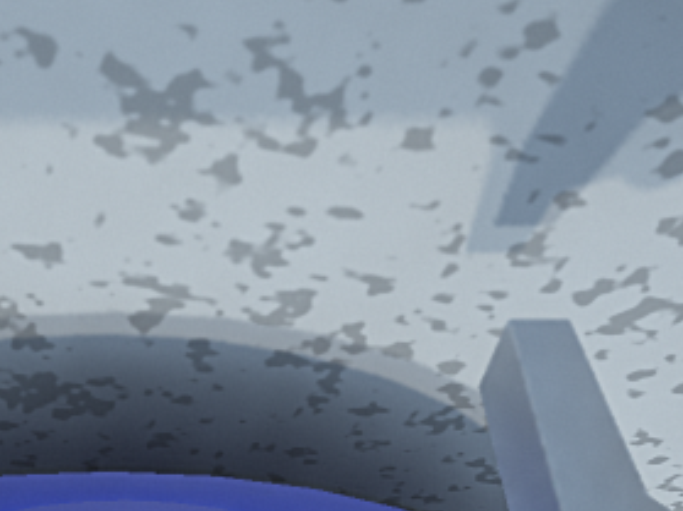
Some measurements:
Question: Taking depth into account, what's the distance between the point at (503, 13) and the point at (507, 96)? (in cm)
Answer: Approximately 1.1 cm

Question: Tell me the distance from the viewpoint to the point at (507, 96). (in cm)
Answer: Approximately 10.7 cm

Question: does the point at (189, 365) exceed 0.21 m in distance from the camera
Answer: No

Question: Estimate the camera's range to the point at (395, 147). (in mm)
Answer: Approximately 111 mm

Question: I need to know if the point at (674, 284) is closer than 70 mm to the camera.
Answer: No

